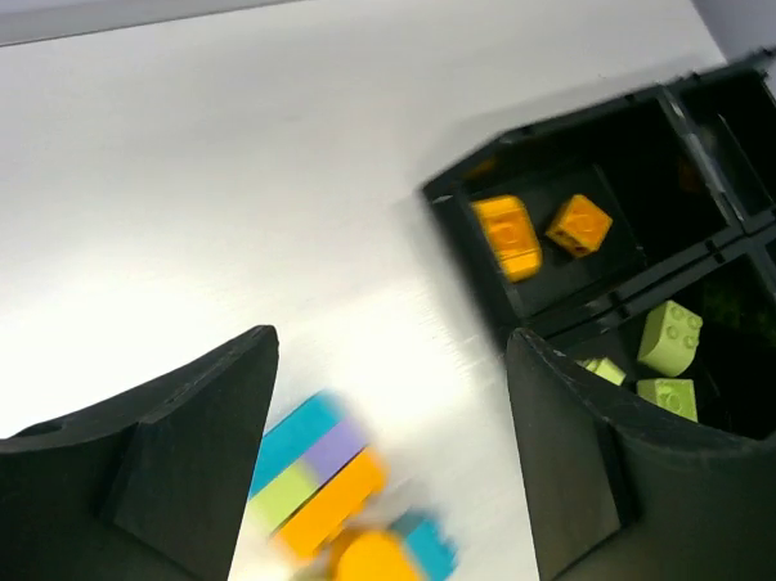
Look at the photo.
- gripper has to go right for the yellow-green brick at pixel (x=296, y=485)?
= nope
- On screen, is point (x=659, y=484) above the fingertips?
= nope
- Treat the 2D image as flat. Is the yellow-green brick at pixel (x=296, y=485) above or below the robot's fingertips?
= below
